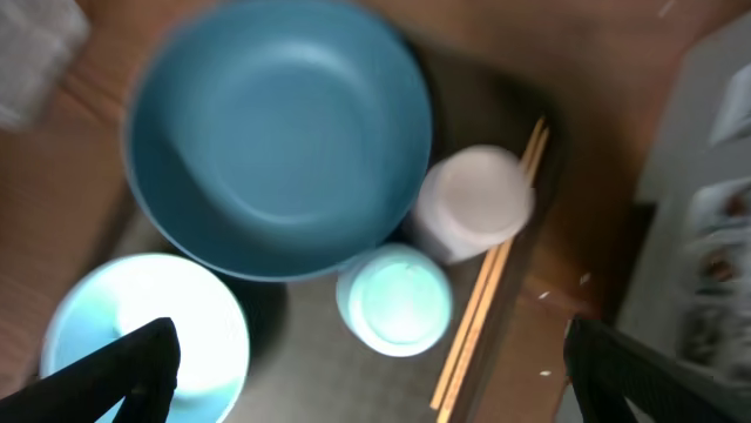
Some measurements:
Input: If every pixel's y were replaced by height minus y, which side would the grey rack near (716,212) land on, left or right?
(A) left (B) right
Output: (B) right
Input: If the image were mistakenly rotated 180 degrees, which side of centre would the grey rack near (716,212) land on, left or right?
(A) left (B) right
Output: (A) left
